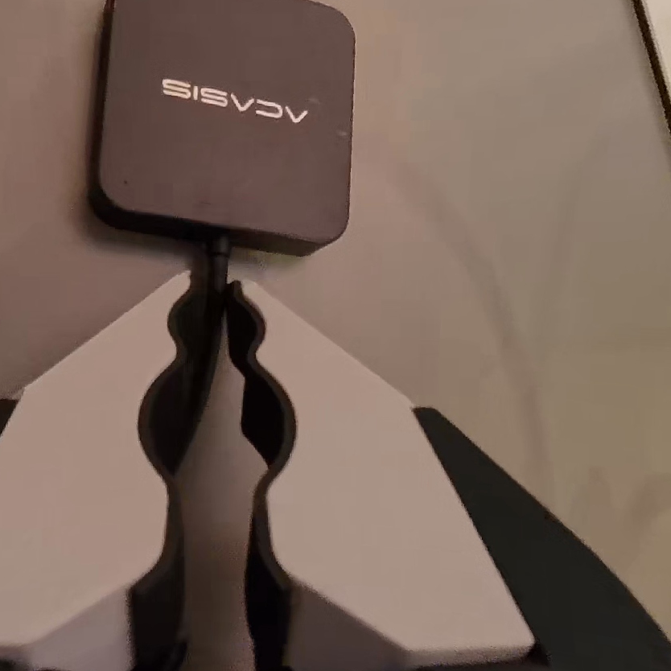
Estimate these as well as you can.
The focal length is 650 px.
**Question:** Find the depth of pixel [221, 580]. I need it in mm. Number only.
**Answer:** 146

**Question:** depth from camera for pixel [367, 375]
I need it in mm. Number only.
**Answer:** 105

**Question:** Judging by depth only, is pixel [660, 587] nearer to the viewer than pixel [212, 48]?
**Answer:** no

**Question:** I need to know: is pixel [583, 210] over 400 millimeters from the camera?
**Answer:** no

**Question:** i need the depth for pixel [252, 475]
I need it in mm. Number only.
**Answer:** 153

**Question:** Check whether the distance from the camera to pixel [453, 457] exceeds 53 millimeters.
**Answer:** yes

